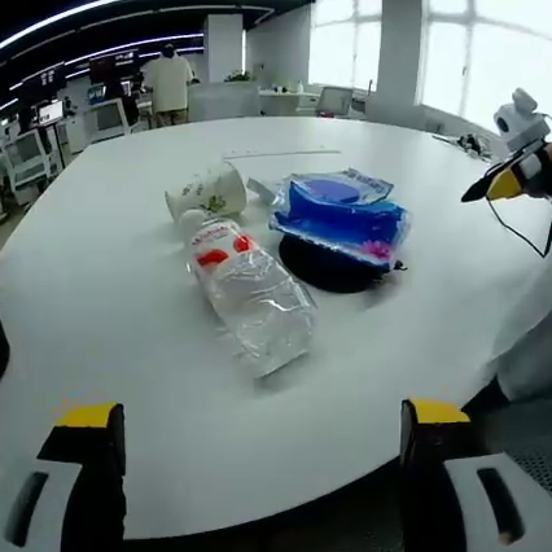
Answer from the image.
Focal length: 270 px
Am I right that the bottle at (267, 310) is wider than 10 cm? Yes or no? No
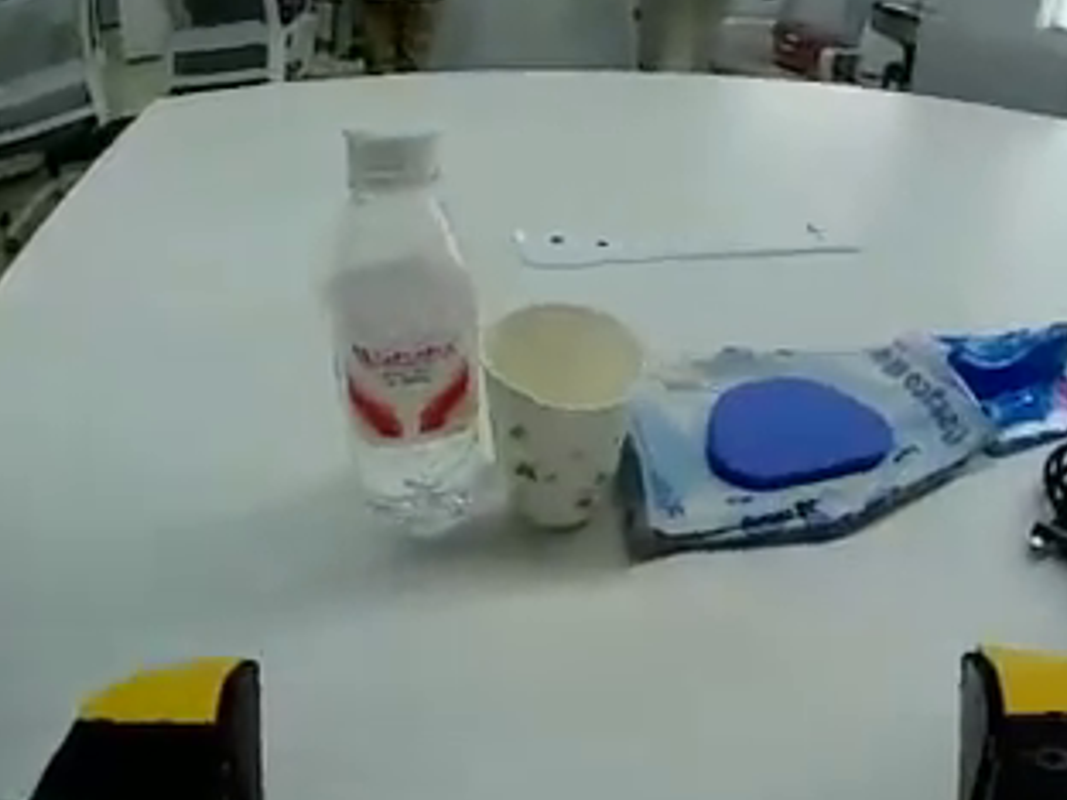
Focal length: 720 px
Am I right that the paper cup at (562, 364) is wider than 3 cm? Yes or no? Yes
